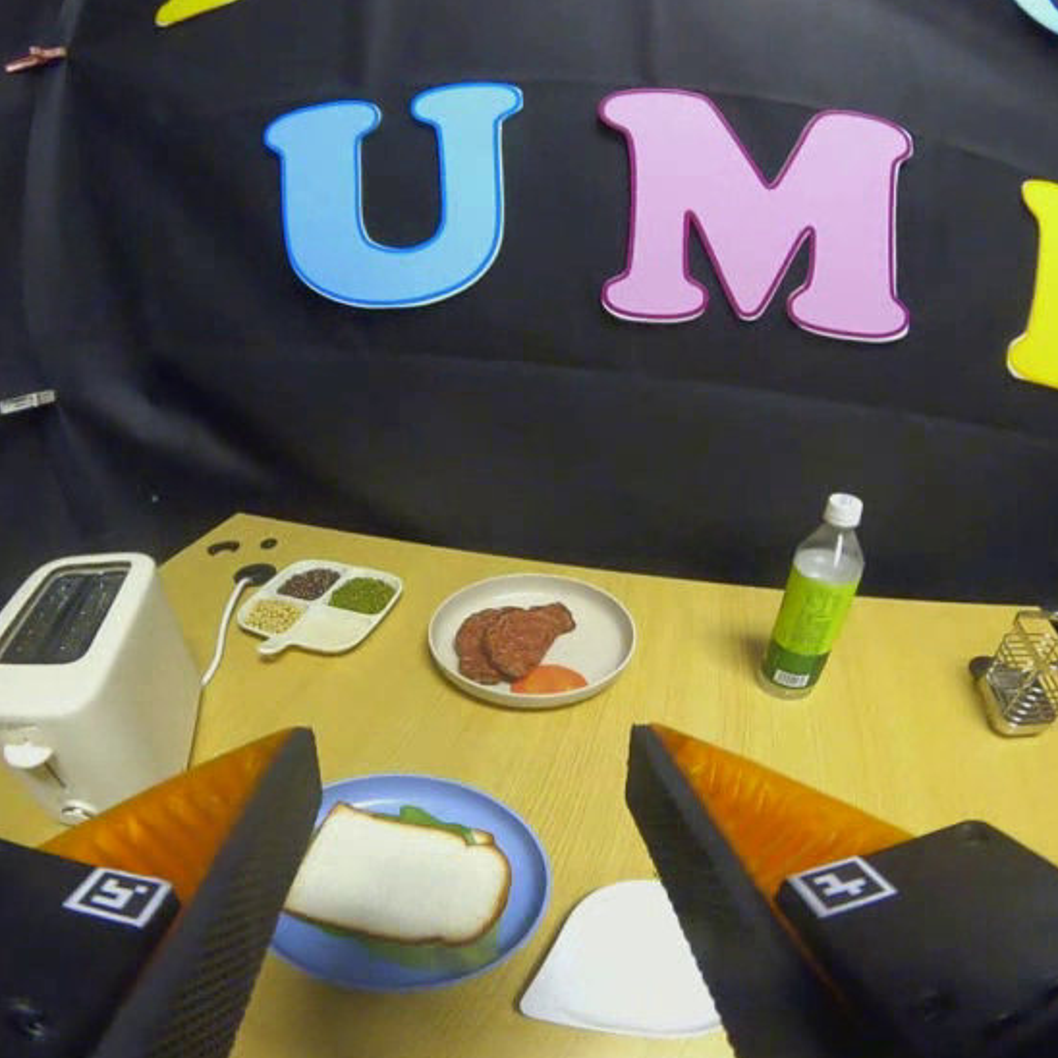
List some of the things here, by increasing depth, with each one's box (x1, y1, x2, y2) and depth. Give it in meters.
blue plate: [272, 774, 550, 990]; 0.270 m
sandwich: [284, 803, 512, 946]; 0.324 m
green plastic bottle: [759, 494, 865, 699]; 0.444 m
colorful foam letter: [599, 89, 913, 342]; 0.504 m
white round plate: [427, 573, 635, 709]; 0.591 m
white divided tray: [236, 558, 402, 656]; 0.634 m
colorful foam letter: [264, 83, 523, 309]; 0.704 m

